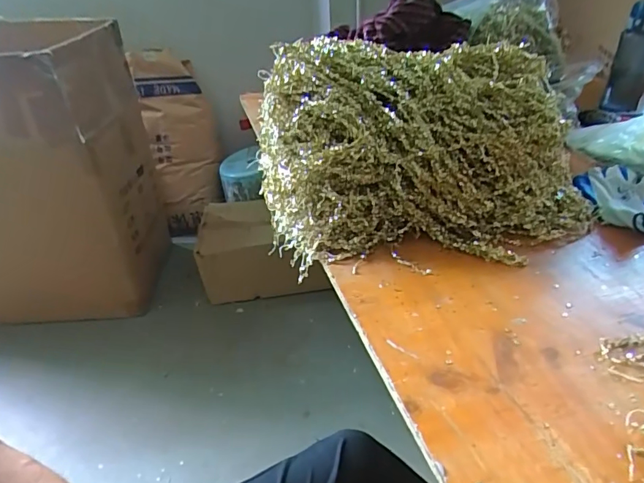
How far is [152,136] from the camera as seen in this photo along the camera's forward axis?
154.9cm

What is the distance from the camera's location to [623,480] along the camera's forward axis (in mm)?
332

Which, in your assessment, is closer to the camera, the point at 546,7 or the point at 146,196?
the point at 546,7

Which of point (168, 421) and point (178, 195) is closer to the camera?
point (168, 421)

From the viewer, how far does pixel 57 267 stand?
126.9 centimetres

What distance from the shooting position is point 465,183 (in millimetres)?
573

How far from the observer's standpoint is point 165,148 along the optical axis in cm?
160.8

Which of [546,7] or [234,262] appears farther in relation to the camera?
[234,262]

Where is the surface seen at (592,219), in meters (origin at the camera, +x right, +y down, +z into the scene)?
(0.357, -0.029, 0.617)

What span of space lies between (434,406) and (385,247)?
24.8cm

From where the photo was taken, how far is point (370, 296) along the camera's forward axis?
0.526 meters

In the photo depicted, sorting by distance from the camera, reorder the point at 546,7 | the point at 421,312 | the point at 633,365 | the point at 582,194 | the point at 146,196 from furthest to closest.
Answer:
the point at 146,196 → the point at 546,7 → the point at 582,194 → the point at 421,312 → the point at 633,365

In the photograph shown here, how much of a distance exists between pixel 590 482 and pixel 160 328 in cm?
123.3

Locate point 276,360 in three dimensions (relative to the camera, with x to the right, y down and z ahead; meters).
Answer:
(-0.123, 0.318, 1.248)

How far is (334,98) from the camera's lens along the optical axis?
1.879 ft

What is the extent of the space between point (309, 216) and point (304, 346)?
2.481ft

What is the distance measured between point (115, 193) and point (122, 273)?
254 millimetres

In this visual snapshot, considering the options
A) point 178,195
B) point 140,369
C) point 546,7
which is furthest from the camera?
point 178,195

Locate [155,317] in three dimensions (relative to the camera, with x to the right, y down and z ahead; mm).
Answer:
(-499, 227, 1405)

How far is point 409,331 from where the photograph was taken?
47.6 centimetres

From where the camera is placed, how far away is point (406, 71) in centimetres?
58.2

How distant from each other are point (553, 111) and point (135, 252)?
43.66 inches

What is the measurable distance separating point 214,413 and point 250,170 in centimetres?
78.3
